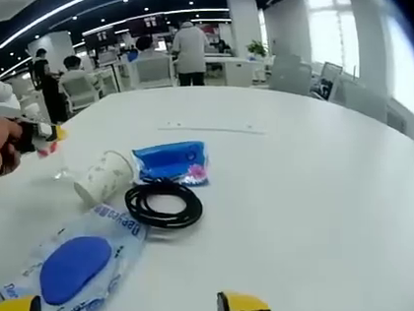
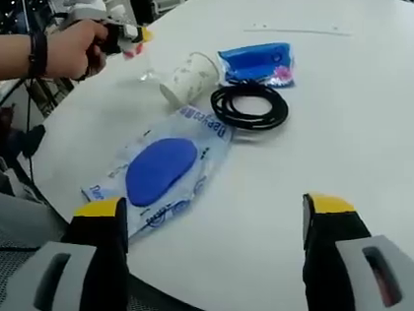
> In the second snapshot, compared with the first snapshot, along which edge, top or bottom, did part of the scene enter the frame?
bottom
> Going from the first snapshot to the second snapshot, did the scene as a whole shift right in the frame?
yes
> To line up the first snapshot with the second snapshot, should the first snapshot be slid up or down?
up
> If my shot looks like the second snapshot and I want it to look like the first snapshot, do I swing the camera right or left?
right
